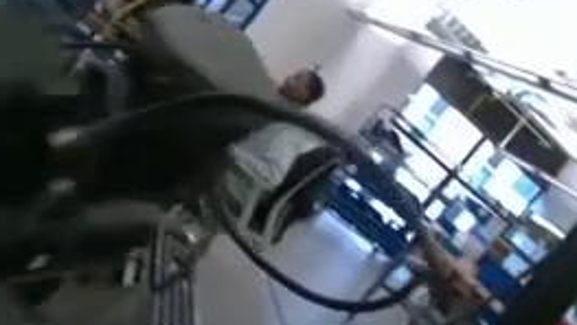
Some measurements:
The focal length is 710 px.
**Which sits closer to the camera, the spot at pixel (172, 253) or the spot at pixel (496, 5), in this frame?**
the spot at pixel (172, 253)

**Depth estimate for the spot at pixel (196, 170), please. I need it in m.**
0.30 m

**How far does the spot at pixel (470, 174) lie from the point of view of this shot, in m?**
5.12 m

